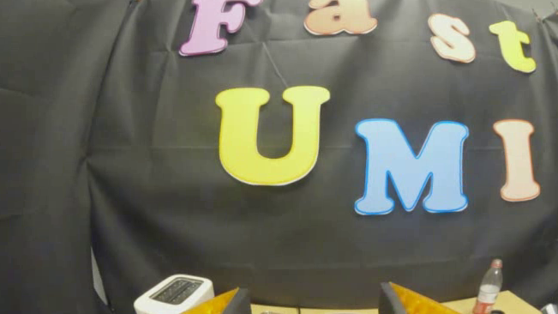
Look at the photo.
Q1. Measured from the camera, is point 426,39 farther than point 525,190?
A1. Yes.

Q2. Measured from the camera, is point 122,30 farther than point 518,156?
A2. Yes.

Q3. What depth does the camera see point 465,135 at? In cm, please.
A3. About 73.4 cm.

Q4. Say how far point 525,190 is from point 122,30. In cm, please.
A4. About 173.7 cm.

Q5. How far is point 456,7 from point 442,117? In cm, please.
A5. About 64.6 cm.

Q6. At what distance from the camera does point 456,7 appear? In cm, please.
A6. About 83.0 cm.

